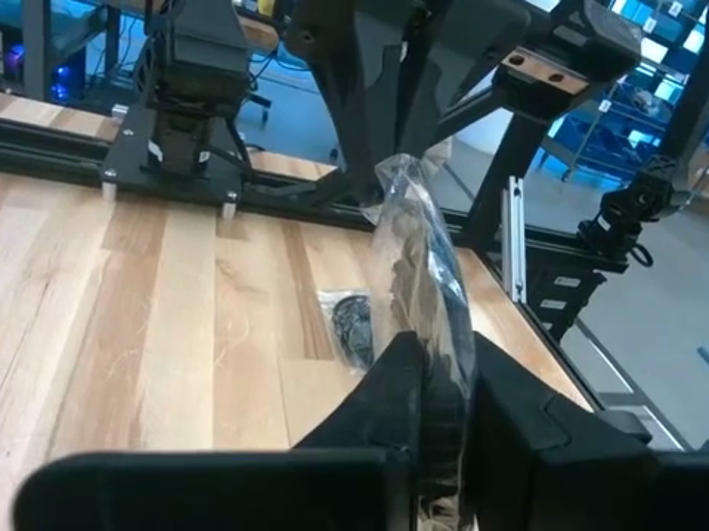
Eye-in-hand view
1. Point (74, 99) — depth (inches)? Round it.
approx. 85in
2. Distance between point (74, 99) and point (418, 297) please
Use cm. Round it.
approx. 248cm
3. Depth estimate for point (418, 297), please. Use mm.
approx. 97mm
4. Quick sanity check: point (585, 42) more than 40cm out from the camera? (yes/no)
no
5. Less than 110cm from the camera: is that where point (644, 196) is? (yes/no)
yes
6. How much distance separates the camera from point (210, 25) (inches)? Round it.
approx. 17in
